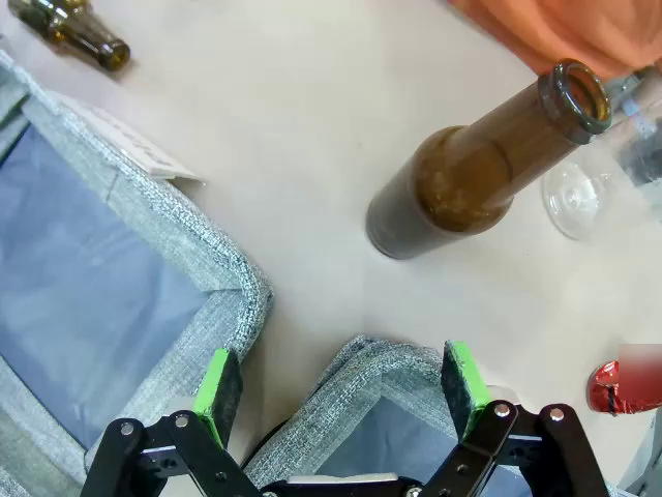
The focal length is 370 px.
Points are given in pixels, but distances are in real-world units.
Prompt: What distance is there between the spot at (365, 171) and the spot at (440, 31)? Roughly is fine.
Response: 17cm

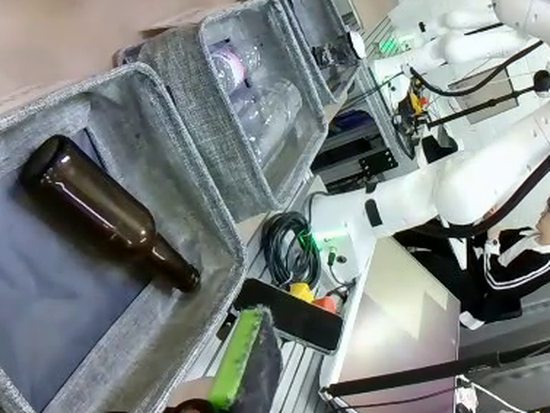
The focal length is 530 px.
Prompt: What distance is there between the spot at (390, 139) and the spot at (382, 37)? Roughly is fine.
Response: 57cm

